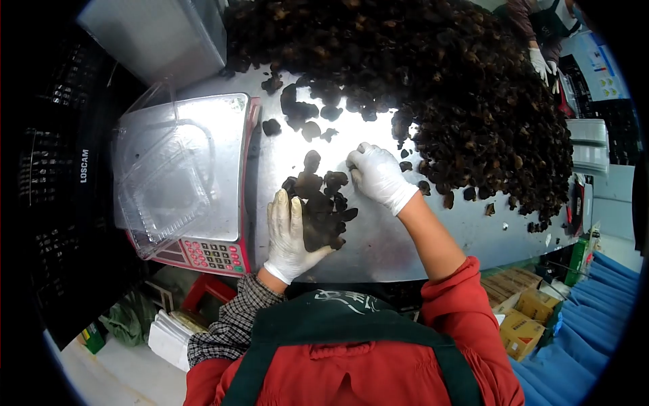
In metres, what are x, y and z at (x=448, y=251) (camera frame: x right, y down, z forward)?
(0.171, 0.068, 0.265)

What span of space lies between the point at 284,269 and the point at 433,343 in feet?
0.842

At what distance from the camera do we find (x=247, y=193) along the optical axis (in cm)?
36.5

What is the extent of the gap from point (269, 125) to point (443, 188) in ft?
1.241

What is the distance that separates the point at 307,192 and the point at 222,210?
0.526 feet

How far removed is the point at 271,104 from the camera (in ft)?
1.175

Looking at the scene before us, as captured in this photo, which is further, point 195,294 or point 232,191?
point 195,294

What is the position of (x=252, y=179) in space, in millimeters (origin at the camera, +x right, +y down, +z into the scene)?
(-150, -48, 367)

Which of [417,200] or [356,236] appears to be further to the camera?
[356,236]

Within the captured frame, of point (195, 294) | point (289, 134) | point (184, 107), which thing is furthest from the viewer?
point (195, 294)

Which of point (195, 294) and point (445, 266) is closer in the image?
point (445, 266)

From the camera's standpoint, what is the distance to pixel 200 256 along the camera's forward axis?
311 millimetres

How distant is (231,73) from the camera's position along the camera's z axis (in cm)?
33.0

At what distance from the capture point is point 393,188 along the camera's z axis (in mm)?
302

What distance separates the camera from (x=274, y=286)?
32.4 centimetres

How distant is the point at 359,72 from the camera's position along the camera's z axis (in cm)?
33.3

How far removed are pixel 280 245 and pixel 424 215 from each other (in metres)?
0.232

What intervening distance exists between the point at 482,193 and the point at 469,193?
0.048 meters

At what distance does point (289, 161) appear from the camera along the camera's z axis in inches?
14.64

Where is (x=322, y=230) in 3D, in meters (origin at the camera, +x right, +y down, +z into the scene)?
(-0.018, 0.045, 0.359)

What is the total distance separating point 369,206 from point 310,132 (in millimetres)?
180

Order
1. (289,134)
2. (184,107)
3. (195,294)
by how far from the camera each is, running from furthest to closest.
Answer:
(195,294)
(289,134)
(184,107)

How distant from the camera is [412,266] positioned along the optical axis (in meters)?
0.438
